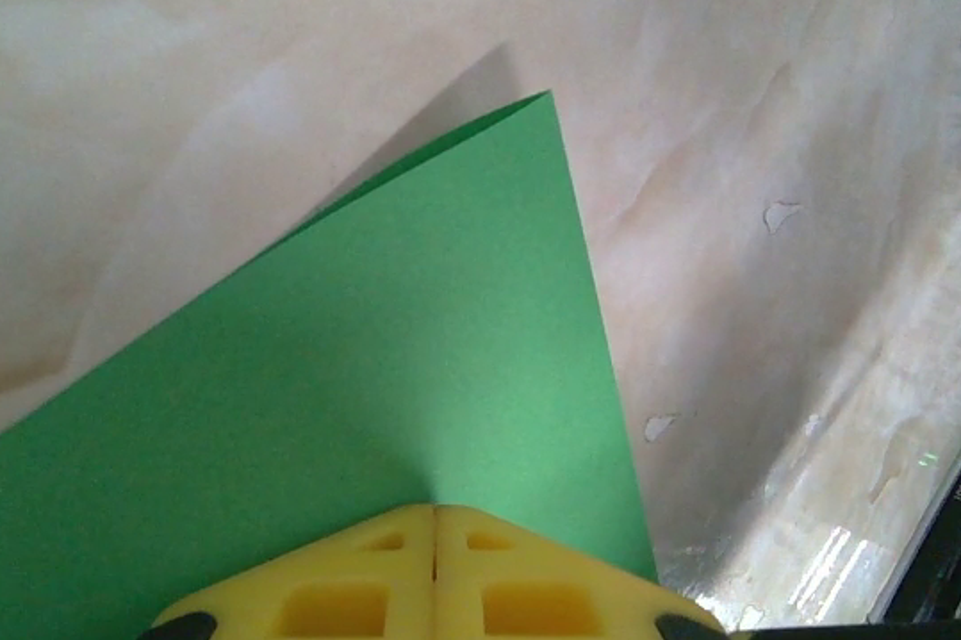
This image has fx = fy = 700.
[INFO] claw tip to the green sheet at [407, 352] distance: 2.9 cm
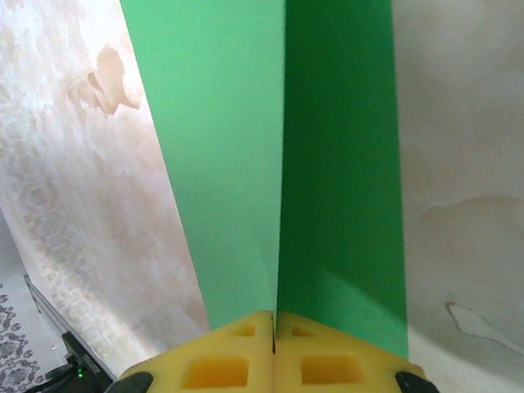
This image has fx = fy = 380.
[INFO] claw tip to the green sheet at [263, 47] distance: 7.0 cm
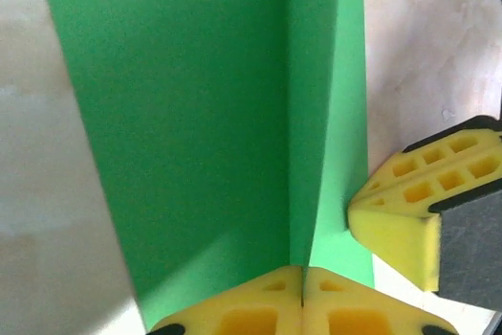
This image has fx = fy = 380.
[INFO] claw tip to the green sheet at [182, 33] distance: 6.9 cm
